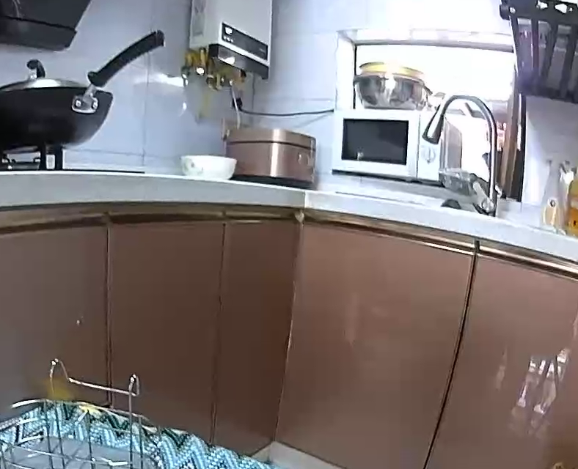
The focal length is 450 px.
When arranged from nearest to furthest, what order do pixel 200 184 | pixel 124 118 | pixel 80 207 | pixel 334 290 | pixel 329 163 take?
pixel 80 207 < pixel 200 184 < pixel 334 290 < pixel 124 118 < pixel 329 163

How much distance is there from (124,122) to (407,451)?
1.24 meters

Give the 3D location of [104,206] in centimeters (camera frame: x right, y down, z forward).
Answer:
(-26.9, -5.0, 63.5)

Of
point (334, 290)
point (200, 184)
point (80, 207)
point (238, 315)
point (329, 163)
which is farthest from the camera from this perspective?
point (329, 163)

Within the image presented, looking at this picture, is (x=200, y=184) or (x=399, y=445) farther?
(x=399, y=445)

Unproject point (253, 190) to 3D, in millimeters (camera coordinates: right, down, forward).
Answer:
(-73, -94, 958)

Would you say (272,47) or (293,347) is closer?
(293,347)

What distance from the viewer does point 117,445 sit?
0.49 metres

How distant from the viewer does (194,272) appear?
835 mm

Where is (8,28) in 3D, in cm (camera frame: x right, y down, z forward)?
(-64.4, -56.6, 89.6)

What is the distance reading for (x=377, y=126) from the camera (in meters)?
1.60

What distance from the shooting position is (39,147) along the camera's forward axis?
0.78 m

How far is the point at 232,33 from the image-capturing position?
1506 millimetres

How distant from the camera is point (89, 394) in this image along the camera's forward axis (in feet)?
2.08

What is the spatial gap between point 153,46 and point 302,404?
3.137 feet

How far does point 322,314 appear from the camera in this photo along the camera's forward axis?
1.14m

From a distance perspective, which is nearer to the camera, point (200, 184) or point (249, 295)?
point (200, 184)

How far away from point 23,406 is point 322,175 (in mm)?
1388

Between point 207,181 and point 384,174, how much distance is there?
915mm

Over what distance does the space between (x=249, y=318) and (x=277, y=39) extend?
1283 millimetres

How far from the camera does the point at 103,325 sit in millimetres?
653

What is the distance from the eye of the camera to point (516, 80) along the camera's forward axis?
124.8cm

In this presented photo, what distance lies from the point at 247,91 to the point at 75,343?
1437mm
